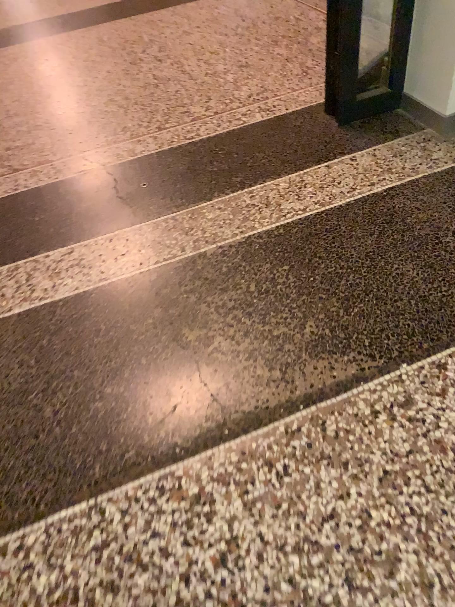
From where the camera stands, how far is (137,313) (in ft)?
5.38

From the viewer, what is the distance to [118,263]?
1833mm

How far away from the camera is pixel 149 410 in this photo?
1.37 metres

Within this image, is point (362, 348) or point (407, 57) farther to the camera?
point (407, 57)

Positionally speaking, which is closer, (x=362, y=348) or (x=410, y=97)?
(x=362, y=348)

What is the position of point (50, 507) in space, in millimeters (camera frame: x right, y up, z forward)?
(-424, -505, 1210)

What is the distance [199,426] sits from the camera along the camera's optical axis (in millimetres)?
1317

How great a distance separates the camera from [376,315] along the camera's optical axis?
151 centimetres

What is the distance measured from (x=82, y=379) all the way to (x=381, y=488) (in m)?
0.86

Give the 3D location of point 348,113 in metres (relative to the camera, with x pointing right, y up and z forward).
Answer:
(0.56, 0.84, 2.30)

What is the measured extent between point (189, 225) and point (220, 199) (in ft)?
0.64

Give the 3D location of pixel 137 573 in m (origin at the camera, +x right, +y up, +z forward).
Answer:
(-0.19, -0.59, 1.08)

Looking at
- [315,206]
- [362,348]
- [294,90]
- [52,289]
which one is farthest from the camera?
[294,90]

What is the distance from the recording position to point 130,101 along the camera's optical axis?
9.39 ft

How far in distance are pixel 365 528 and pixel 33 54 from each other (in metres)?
3.84

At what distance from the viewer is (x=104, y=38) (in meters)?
3.75

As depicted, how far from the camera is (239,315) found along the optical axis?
1.58 metres

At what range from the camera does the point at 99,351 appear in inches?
60.6

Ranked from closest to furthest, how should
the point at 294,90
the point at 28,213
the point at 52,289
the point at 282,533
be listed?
the point at 282,533 < the point at 52,289 < the point at 28,213 < the point at 294,90

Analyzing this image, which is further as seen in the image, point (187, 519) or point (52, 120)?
point (52, 120)

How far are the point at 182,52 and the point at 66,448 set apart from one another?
285cm

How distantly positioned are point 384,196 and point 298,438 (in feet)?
3.56

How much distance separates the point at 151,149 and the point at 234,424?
1577mm
